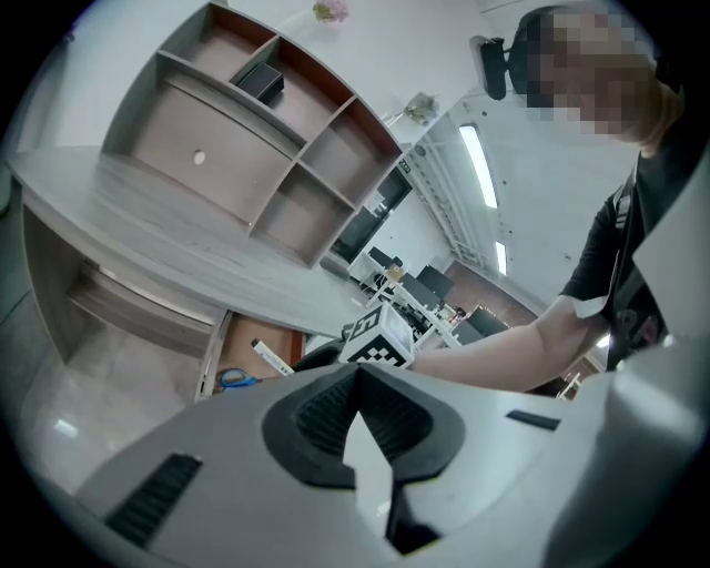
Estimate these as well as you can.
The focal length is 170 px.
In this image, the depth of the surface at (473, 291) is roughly 419.8 cm.
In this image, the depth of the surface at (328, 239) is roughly 56.8 cm.
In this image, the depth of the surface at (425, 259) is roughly 447.5 cm.
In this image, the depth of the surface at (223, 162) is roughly 37.3 cm.
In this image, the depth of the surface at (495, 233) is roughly 266.3 cm.
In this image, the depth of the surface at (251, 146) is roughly 38.2 cm.
